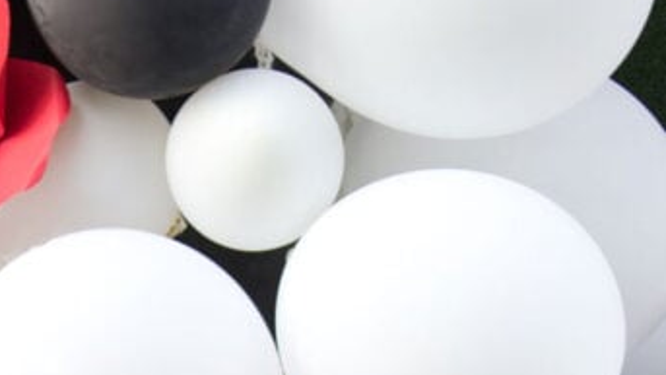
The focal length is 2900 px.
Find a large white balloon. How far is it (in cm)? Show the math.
Pixel: (449, 329)
Endpoints: (278, 294), (620, 364)
Size in the image = √((620 − 278)² + (364 − 294)²) = 349 px
Actual size ≈ 26.8 cm
Distance from the camera = focal length × actual size ÷ size in the image = 2900 × 26.8 ÷ 349 = 222.7 cm
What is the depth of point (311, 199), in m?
2.307
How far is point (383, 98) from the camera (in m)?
2.312
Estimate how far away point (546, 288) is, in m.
2.219
